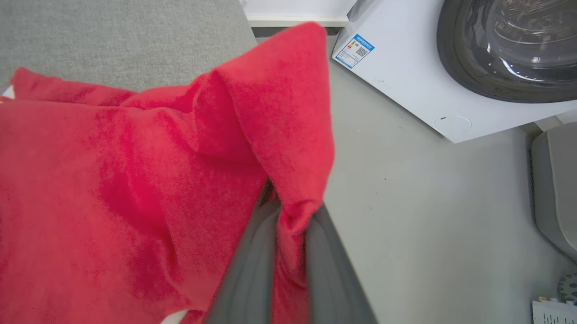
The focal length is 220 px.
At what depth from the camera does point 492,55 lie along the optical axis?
0.44 metres

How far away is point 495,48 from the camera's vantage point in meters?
0.43

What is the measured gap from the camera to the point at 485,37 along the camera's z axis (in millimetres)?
420

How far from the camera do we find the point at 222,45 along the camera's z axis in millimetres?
223

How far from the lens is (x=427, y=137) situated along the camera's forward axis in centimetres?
71.6

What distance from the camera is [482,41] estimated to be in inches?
16.80

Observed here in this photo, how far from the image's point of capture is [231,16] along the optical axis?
0.797 feet
